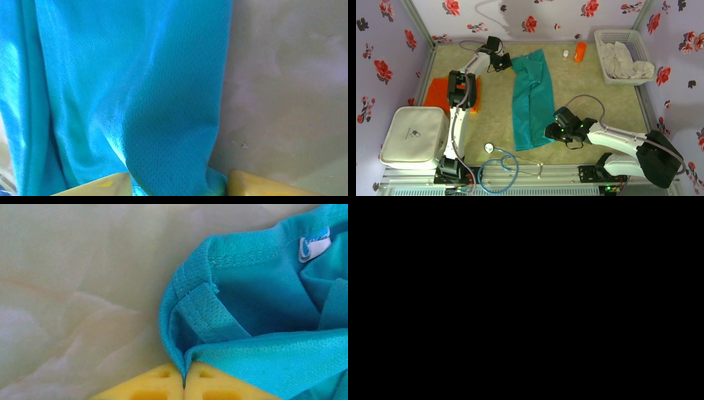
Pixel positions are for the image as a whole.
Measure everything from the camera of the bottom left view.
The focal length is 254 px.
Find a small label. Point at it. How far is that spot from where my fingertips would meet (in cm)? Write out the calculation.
Where the fingertips would meet: at (184, 359), depth ≈ 9.5 cm
Small label: at (314, 246), depth ≈ 12.5 cm
Ahead = object depth - fingertip depth = 12.5 - 9.5 = 3.0 cm
Right of the fingertips ≈ 6.5 cm
Down from the fingertips ≈ -4.6 cm
Total distance = sqrt(ahead^2 + right^2 + down^2) = sqrt(3.0^2 + 6.5^2 + (-4.6)^2) = 8.5 cm
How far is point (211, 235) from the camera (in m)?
0.102
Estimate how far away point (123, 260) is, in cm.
8.6
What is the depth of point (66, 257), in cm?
7.7
